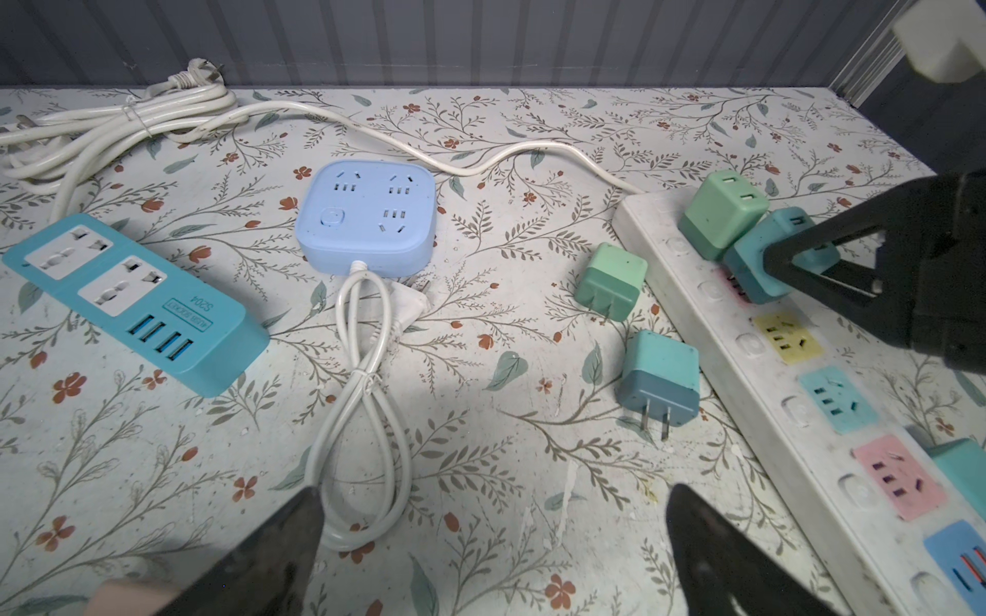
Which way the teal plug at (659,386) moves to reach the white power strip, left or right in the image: right.
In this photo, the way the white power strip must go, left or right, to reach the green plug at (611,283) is left.
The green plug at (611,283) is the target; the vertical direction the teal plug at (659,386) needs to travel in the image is up.
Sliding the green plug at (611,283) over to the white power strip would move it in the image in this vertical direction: down.
